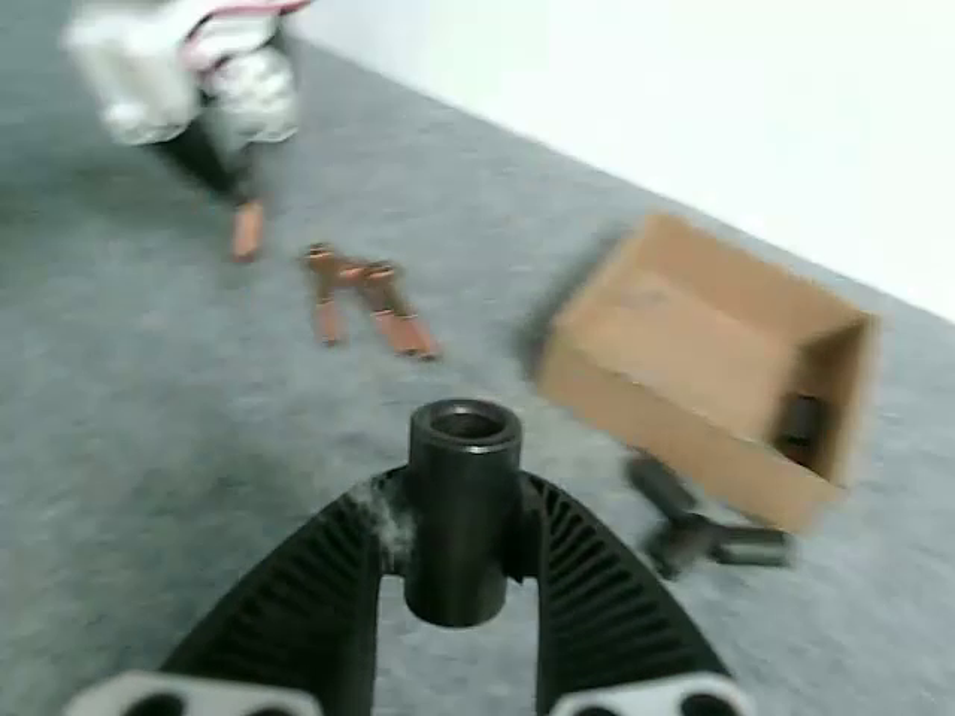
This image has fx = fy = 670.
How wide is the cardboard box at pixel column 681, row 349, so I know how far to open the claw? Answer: 0.151 m
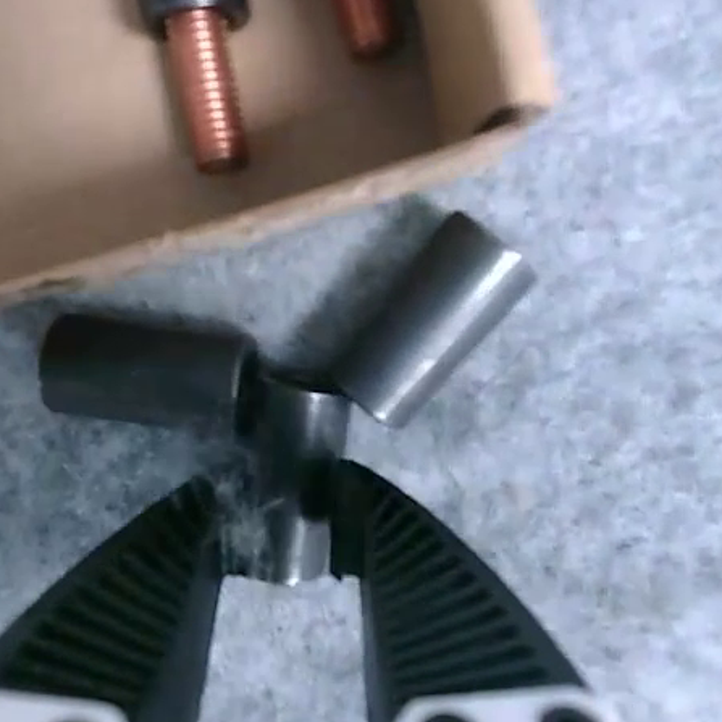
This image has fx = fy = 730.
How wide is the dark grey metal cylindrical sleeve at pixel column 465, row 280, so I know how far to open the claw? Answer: 0.015 m
